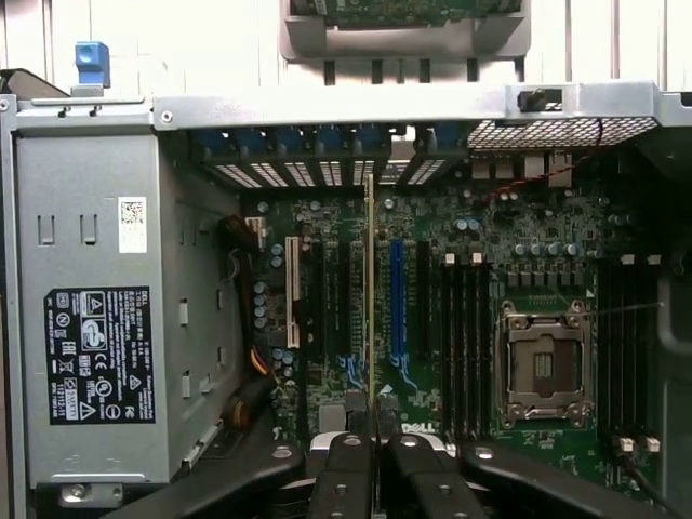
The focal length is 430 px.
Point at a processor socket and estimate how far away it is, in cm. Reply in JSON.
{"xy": [542, 348], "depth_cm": 33.4}
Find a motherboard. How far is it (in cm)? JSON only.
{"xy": [513, 324], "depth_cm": 33.1}
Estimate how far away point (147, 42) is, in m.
0.35
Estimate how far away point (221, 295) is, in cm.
28.8
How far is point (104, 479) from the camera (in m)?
0.20
